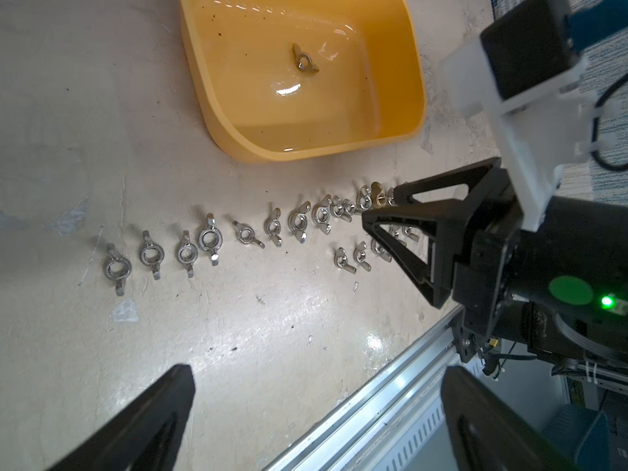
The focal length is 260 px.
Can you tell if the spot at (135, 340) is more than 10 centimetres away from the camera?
yes

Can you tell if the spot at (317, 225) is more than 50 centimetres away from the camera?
no

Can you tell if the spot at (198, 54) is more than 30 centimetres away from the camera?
no

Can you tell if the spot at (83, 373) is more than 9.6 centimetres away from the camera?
yes

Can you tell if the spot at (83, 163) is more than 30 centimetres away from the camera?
no

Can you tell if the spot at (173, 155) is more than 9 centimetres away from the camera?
yes

